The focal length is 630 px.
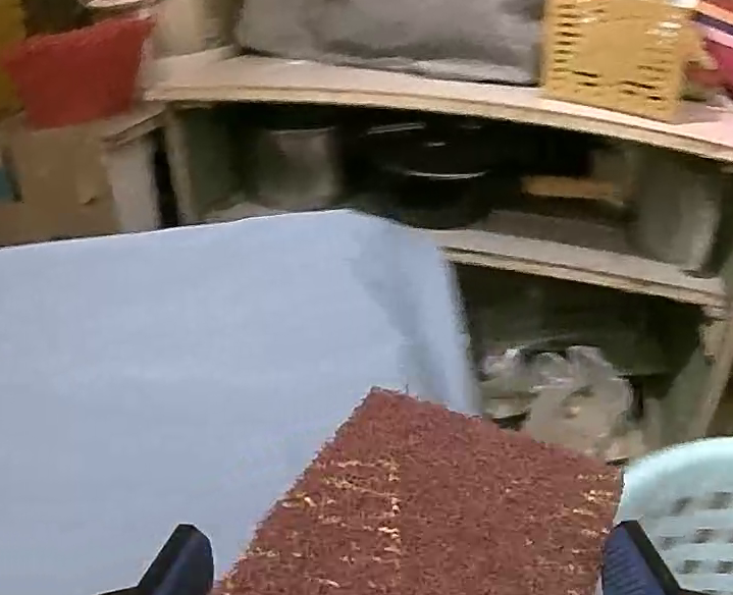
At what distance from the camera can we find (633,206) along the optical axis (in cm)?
76.6

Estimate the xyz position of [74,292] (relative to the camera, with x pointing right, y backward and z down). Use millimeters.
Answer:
(-206, -412, -8)

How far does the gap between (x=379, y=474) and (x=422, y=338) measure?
0.27m

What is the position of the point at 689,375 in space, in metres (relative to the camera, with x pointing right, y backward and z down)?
(0.452, -0.796, 0.100)

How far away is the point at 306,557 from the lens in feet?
0.34

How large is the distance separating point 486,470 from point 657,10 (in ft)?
2.03

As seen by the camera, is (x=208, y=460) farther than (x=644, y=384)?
No

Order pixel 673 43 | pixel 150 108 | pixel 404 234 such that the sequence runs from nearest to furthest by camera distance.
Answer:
pixel 404 234 < pixel 673 43 < pixel 150 108

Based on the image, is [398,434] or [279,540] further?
[398,434]

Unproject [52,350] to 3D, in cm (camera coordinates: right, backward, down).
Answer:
(-19.4, -35.4, 2.8)

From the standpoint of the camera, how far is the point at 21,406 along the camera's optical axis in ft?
1.02

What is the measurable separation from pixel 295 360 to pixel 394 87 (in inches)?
17.49

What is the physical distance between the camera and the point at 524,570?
4.06 inches

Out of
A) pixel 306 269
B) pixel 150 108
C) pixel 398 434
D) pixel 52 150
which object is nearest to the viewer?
pixel 398 434

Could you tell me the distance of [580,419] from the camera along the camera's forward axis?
87.3 cm

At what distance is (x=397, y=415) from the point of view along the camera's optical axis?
134 millimetres

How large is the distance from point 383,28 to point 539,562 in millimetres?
753

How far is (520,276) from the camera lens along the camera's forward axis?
3.339ft

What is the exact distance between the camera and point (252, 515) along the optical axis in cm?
24.5

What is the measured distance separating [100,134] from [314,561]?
0.71m

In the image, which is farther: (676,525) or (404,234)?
(404,234)

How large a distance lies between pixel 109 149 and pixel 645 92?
0.60 metres

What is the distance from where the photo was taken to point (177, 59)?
0.92 metres
